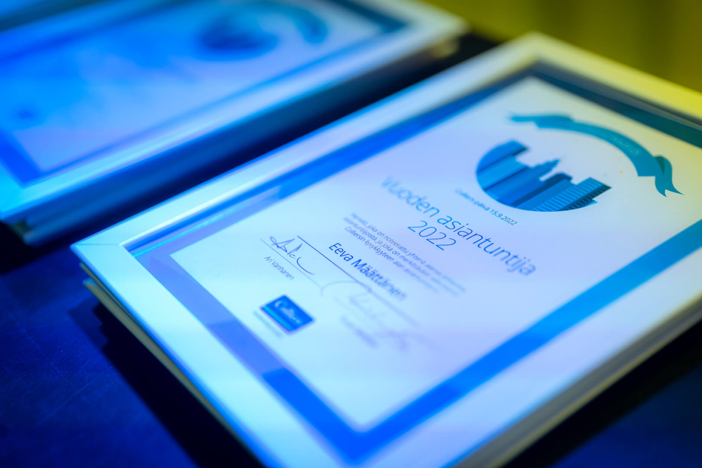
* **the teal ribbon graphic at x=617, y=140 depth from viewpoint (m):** 0.68
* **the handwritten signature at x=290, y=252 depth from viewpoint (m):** 0.62
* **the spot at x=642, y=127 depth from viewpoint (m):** 0.70
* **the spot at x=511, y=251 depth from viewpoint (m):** 0.61
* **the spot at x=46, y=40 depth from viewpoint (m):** 0.82
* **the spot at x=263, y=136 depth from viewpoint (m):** 0.76
